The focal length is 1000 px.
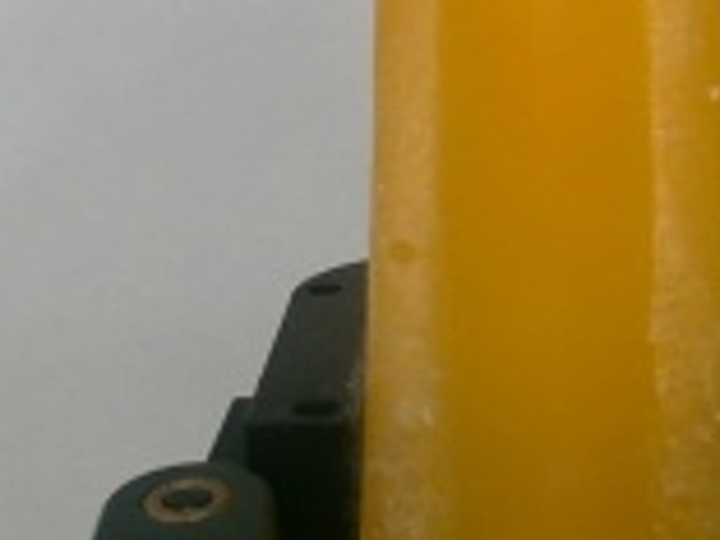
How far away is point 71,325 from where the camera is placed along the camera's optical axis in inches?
8.63

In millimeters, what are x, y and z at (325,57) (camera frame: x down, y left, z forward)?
(-48, 7, 239)

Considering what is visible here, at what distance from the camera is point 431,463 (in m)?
0.08

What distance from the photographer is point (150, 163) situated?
23.2cm

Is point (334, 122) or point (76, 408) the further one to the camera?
point (334, 122)

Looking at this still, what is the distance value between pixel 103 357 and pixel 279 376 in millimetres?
133

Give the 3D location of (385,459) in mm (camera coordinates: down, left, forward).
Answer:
(16, -2, 81)

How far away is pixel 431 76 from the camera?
0.307 feet

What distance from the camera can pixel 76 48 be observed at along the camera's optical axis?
0.24 metres

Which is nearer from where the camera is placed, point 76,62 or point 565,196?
point 565,196

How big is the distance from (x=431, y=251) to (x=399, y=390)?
0.041 ft

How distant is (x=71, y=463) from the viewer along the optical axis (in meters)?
0.21

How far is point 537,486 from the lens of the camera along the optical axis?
78 mm

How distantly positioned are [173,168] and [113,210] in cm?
1.6

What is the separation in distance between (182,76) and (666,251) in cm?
17.3

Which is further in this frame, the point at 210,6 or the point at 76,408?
the point at 210,6

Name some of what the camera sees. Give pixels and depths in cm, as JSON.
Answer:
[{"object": "sponge", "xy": [556, 390], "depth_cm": 8.2}]

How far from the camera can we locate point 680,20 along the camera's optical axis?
95 mm
